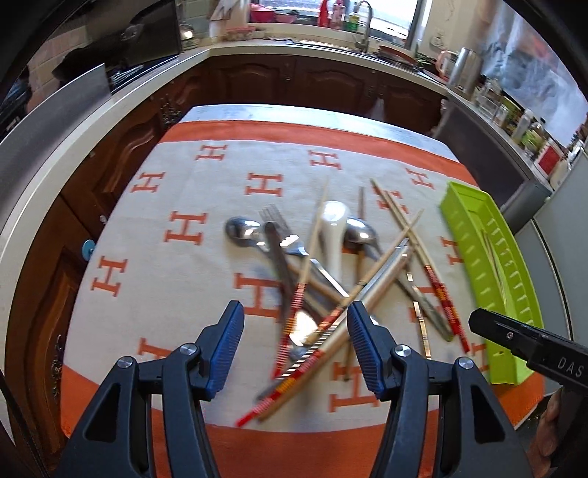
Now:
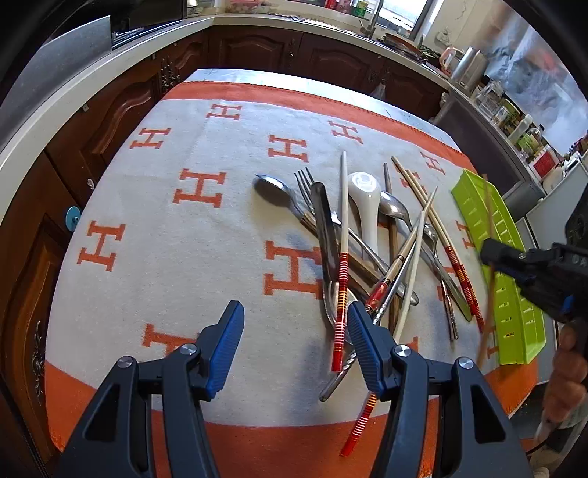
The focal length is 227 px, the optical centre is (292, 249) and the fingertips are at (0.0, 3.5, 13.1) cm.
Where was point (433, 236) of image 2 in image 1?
[407, 257]
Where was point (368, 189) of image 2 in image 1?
[333, 218]
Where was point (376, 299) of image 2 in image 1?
[330, 323]
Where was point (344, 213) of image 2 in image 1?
[311, 243]
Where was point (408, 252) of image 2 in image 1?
[372, 277]
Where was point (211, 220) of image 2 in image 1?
[192, 256]
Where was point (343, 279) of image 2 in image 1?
[297, 306]
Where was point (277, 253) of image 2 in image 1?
[244, 283]
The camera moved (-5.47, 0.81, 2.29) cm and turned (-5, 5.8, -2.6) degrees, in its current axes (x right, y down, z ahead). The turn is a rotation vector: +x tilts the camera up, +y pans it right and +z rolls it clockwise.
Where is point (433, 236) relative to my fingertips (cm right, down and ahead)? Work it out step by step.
Same point in image 1: (407, 257)
Lens distortion: too large to triangulate
Depth by eye ≈ 22.3 cm
Right of the camera ≈ 16.1 cm
Down from the camera ≈ -1.4 cm
From the fingertips = (right, down, depth) − fingertips = (16.1, -1.4, 22.3) − (0.0, 3.5, 13.1) = (16.1, -4.9, 9.2) cm
Would closing now pinch that exact spot? no
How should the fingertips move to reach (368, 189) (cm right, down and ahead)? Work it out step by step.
Same point in image 1: (333, 218)
Lens distortion: too large to triangulate
Depth by eye ≈ 21.2 cm
Right of the camera ≈ 7.6 cm
Down from the camera ≈ -5.9 cm
From the fingertips = (right, down, depth) − fingertips = (7.6, -5.9, 21.2) − (0.0, 3.5, 13.1) = (7.6, -9.4, 8.1) cm
Would closing now pinch that exact spot? no
